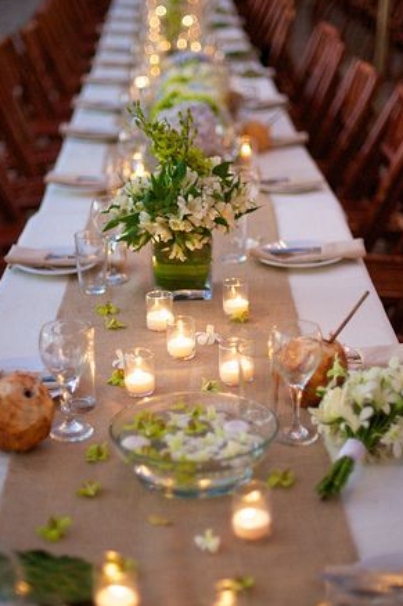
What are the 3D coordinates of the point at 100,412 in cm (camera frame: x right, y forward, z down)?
(-19, 218, 21)

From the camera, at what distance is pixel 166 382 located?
231cm

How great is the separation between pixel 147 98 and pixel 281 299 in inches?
76.0

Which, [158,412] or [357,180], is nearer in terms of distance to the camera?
[158,412]

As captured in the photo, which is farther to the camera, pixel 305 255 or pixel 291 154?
pixel 291 154

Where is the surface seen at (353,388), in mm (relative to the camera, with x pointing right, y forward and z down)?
(264, 1980, 147)

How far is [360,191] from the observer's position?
4.81 metres

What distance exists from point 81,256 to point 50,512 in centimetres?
108

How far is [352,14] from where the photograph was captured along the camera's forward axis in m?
12.5

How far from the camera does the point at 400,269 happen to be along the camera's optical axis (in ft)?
12.8

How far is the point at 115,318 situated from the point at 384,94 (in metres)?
7.51

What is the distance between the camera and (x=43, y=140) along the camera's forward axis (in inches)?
260

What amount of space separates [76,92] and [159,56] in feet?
5.33

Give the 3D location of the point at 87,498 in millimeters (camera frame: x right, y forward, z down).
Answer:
(-187, 1878, 323)

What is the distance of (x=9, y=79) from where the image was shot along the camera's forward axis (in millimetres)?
5654

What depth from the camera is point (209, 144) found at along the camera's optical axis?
11.6 feet

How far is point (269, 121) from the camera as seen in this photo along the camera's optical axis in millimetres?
4851

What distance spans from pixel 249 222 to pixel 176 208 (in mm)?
858

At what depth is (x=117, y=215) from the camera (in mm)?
2639

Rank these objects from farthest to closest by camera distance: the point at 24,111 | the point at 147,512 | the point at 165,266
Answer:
the point at 24,111, the point at 165,266, the point at 147,512

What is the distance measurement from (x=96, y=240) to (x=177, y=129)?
0.76 meters

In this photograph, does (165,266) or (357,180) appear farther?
(357,180)

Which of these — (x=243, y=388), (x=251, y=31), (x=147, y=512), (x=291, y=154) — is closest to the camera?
(x=147, y=512)
